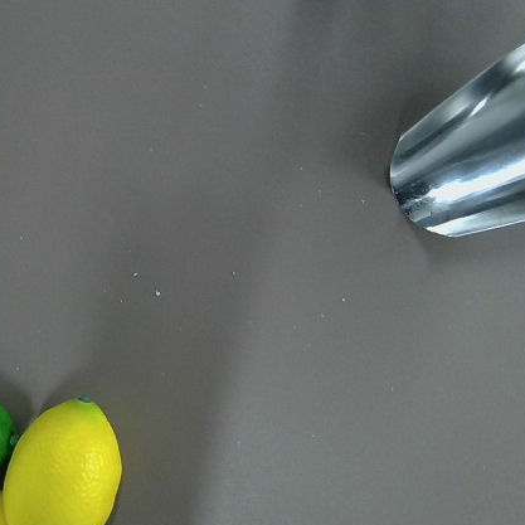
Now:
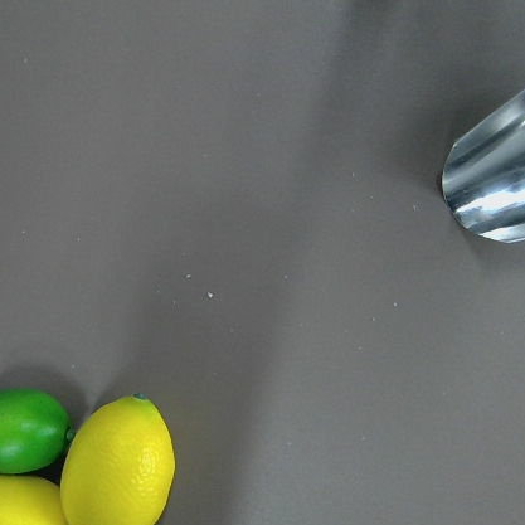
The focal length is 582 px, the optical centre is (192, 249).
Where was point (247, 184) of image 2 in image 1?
[194, 179]
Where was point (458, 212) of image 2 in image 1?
[407, 205]
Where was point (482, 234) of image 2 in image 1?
[430, 229]
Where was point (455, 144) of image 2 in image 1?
[403, 135]
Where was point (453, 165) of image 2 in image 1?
[402, 157]
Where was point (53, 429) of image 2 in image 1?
out of view
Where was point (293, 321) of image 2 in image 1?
[243, 319]
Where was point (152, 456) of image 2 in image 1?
[96, 461]
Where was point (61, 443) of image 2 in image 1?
[4, 449]
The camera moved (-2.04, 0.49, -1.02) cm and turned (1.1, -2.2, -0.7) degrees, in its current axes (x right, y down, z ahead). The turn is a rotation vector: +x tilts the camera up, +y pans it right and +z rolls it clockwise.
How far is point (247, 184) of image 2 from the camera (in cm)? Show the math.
Same point in image 1: (194, 179)
Lens distortion: small
Corrected for the turn = (194, 179) rotated by (-1.1, 2.2, 0.7) degrees = (217, 190)
Parallax in x = 217 - 247 = -30 px
Pixels from centre = 217 - 192 = 25 px
Depth = (focal length * move right - pixels from centre * move ahead) / parallax = (582 * (-2.04) - 25 * (-1.02)) / (-30) = (-1187.28 - (-25.5)) / (-30) = -1161.78 / (-30) = 38.7 cm
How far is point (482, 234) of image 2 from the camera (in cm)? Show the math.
Same point in image 1: (430, 229)
Lens distortion: small
Corrected for the turn = (430, 229) rotated by (-1.1, 2.2, 0.7) degrees = (457, 243)
Parallax in x = 457 - 482 = -25 px
Pixels from centre = 457 - 192 = 265 px
Depth = (focal length * move right - pixels from centre * move ahead) / parallax = (582 * (-2.04) - 265 * (-1.02)) / (-25) = (-1187.28 - (-270.3)) / (-25) = -916.98 / (-25) = 36.7 cm
